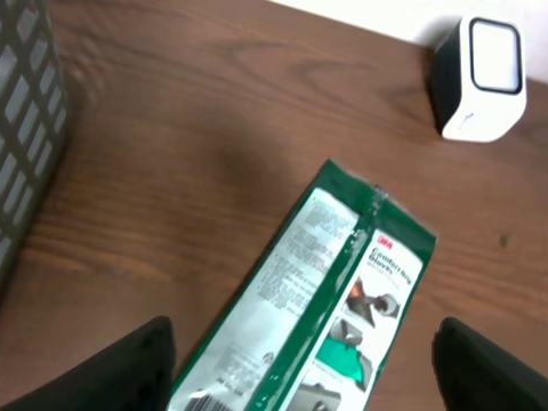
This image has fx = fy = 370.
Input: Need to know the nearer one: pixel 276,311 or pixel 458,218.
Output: pixel 276,311
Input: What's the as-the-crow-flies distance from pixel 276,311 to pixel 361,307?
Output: 7.3 centimetres
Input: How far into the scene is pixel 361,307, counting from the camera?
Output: 31.2 centimetres
